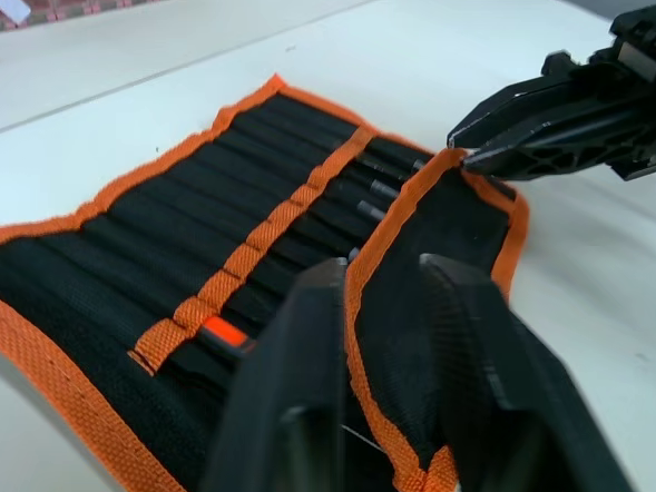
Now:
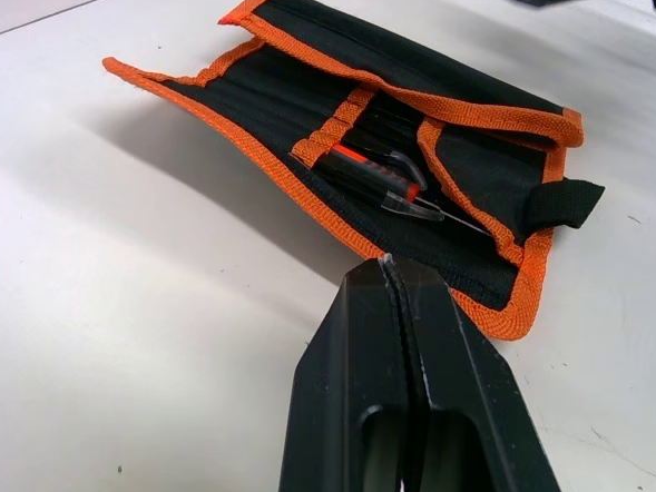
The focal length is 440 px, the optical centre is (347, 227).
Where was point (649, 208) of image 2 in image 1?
out of view
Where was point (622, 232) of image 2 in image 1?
[639, 373]
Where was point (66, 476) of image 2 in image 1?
out of view
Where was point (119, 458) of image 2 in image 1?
out of view
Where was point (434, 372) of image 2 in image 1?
on the gripper
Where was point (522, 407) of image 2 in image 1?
on the gripper
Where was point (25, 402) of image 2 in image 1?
out of view
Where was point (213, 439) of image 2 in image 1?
out of view
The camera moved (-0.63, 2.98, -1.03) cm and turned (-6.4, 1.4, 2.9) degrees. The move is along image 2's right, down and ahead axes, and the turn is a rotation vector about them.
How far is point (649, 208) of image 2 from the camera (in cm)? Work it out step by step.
Match in image 1: out of view, so can't triangulate
Estimated depth ≈ 19.7 cm
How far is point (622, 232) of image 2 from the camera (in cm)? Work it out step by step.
Match in image 1: (639, 373)
Lens distortion: small
With the camera's turn undone = (639, 373) rotated by (6.4, -1.4, -2.9) degrees = (621, 305)
Disparity in y = 305 - 232 = 73 px
Pixels from centre = 305 - 227 = 78 px
Depth = (focal length * move down - pixels from centre * move ahead) / disparity = (440 * 2.98 - 78 * (-1.03)) / 73 = (1311.2 - (-80.34)) / 73 = 1391.54 / 73 = 19.1 cm
